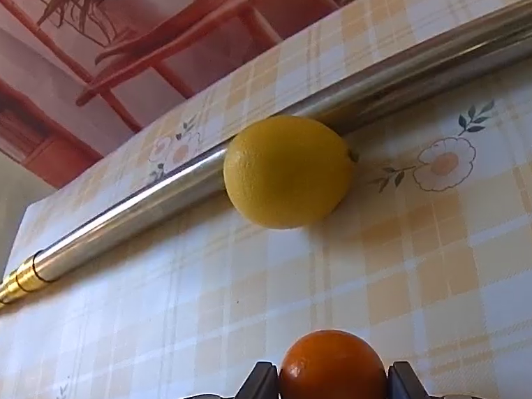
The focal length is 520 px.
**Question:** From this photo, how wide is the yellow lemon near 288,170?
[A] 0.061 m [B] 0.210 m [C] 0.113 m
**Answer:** A

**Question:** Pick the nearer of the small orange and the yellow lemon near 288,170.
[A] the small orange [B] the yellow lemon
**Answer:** A

